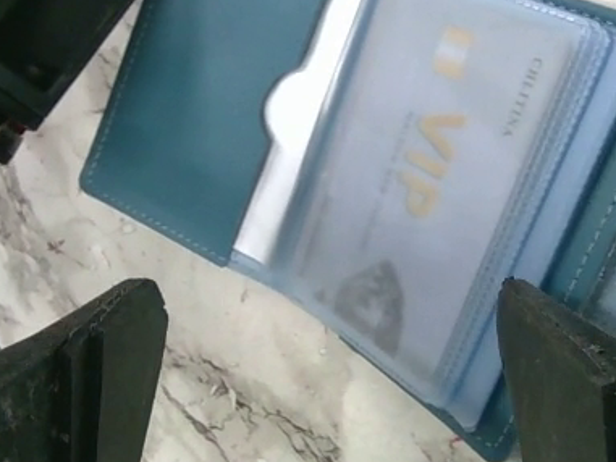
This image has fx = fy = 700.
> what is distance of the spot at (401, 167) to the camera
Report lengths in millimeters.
171 millimeters
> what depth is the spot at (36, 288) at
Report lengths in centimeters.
32.9 centimeters
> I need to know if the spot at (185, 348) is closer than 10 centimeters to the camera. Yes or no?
no
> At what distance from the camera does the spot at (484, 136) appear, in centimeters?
15.5 centimeters
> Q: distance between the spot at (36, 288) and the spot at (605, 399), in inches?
11.6 inches
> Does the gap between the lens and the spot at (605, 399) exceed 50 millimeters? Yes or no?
yes
